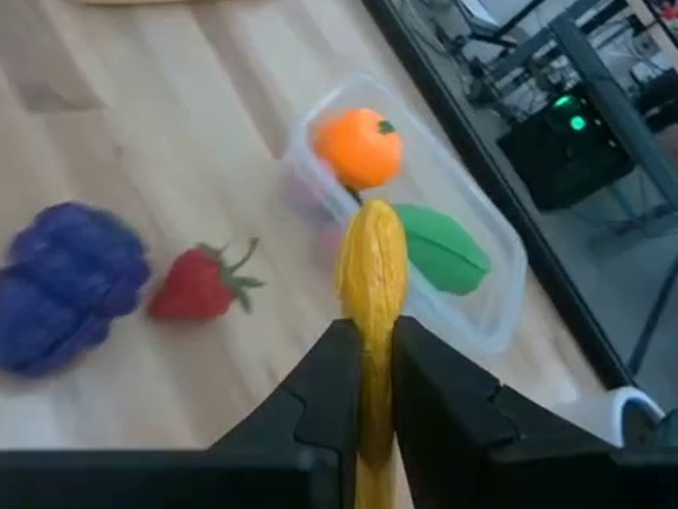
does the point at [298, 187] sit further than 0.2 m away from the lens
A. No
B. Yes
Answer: B.
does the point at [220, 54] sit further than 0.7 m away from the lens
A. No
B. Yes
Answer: A.
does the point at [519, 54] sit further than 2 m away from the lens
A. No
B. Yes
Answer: B.
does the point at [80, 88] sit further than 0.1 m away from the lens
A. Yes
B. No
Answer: A.
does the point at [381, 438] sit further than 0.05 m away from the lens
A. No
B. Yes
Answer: B.
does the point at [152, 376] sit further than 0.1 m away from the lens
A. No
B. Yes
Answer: B.
